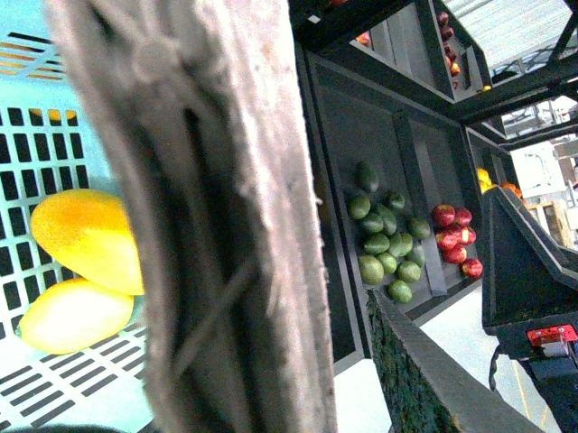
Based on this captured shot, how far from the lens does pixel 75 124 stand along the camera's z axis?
0.300 m

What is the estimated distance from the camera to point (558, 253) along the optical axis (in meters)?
0.198

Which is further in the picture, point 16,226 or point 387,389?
point 16,226

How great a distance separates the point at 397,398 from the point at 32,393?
0.868 feet

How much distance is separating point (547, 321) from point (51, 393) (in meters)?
0.305

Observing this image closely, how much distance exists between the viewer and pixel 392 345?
0.082 metres

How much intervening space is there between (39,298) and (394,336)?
0.913ft

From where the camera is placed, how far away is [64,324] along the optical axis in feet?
0.837

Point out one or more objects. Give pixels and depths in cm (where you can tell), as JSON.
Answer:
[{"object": "blurred brown handle", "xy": [227, 226]}, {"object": "orange-yellow mango", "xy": [86, 236], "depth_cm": 25.0}, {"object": "paler mango", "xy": [73, 316], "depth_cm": 25.8}]

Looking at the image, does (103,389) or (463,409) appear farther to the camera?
(103,389)

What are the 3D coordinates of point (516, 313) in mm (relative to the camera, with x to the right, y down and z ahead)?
(129, 52, 202)

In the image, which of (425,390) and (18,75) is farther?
(18,75)

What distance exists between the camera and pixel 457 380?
67 millimetres

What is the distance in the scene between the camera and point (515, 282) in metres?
0.207

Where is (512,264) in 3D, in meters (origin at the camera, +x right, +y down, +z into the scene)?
(0.131, 0.026, 0.209)

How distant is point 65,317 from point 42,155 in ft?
0.423

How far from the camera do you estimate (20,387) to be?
9.61 inches

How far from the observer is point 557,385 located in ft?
0.605
